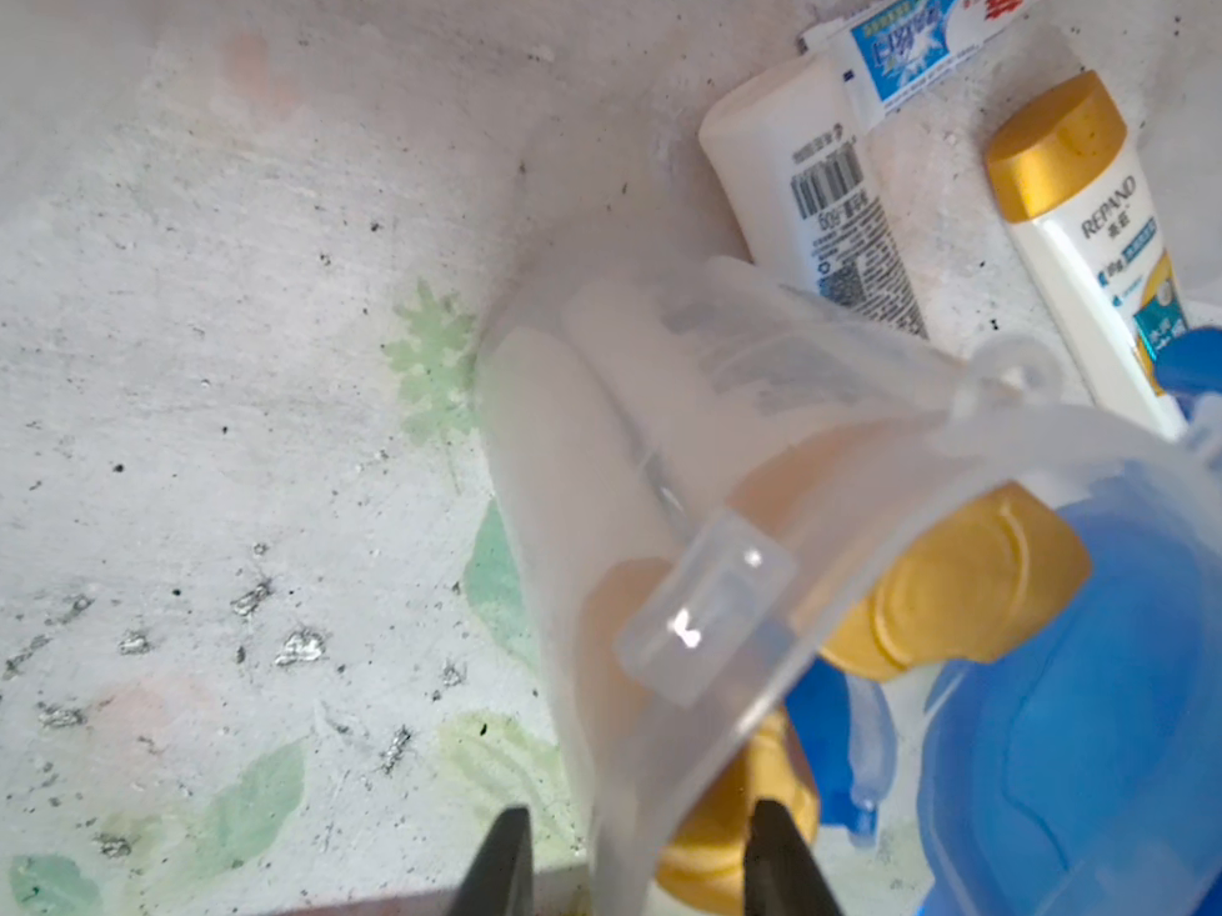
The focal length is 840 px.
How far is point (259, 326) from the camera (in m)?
0.173
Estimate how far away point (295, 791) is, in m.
0.196
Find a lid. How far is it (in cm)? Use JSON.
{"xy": [1053, 148], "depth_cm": 22.2}
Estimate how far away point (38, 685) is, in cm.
17.1
